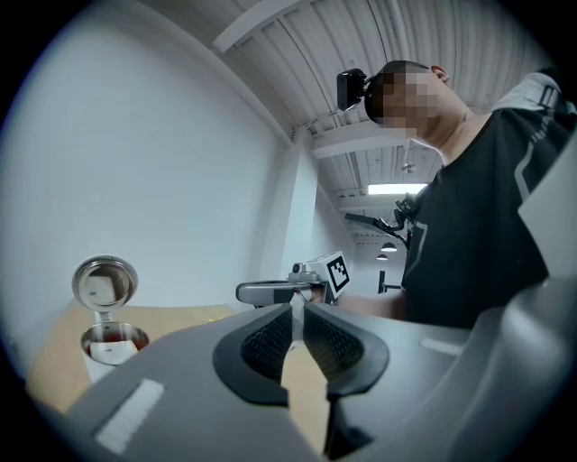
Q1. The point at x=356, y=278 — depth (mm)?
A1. Looking through the camera, the point at x=356, y=278 is about 4690 mm away.

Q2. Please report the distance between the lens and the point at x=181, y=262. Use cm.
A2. In camera coordinates, the point at x=181, y=262 has a depth of 73.6 cm.

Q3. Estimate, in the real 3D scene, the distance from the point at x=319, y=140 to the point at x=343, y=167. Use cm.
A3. The point at x=343, y=167 lies at a distance from the point at x=319, y=140 of about 86.9 cm.

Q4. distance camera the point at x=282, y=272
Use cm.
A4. The distance from the camera to the point at x=282, y=272 is 120.5 cm.

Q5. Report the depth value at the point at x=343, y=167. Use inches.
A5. The camera is separated from the point at x=343, y=167 by 90.3 in.

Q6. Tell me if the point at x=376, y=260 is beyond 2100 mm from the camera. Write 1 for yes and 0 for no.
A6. 1

